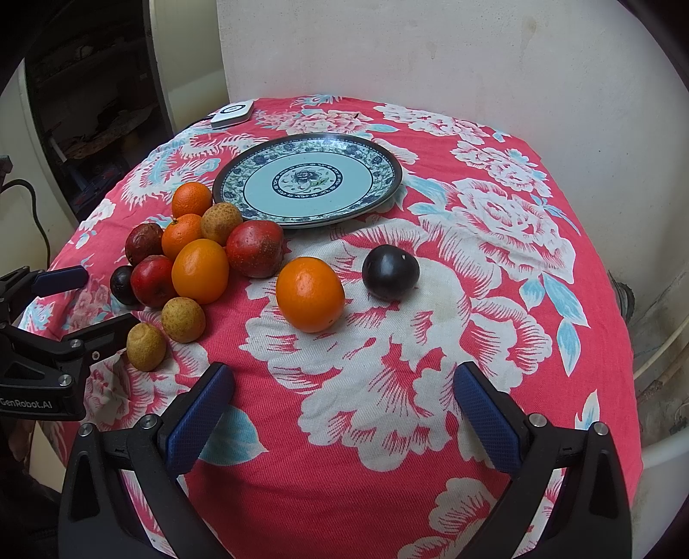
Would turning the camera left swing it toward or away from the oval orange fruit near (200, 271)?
Toward

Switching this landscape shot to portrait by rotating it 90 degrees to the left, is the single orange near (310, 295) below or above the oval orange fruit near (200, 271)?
Above

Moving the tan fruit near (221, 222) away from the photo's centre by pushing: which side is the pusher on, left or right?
Right

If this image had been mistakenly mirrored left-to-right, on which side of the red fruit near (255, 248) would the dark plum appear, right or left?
Left

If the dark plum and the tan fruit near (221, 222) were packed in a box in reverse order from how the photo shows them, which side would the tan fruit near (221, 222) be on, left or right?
Right

